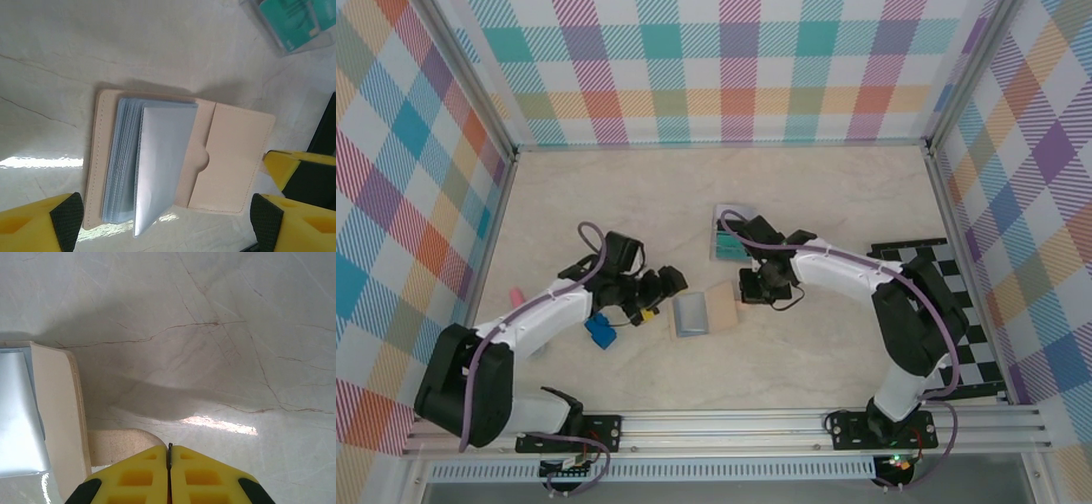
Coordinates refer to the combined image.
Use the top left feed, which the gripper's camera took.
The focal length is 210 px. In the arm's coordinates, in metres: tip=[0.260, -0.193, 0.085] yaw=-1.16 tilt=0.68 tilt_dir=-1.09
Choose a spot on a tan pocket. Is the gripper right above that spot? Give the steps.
Tan pocket: at (236, 158)
Going straight down, the gripper lands at: (110, 153)
Gap right in the image ≈ 0.105 m
Gap up in the image ≈ -0.032 m
Image right, in the arm's axes = (cos(yaw), sin(yaw)) = (cos(-1.16), sin(-1.16)) = (0.399, -0.917)
Image up, in the arm's axes = (-sin(yaw), cos(yaw)) = (0.917, 0.399)
Move = gap right × image right + gap up × image up = 0.105 × (0.399, -0.917) + (-0.032) × (0.917, 0.399) = (0.013, -0.109) m
New position = tip + move = (0.260, -0.193) + (0.013, -0.109) = (0.273, -0.302) m
Distance to move = √(0.013² + (-0.109)²) = 0.110 m
Lined up (within 0.02 m)? 0.110 ≥ 0.02, so no
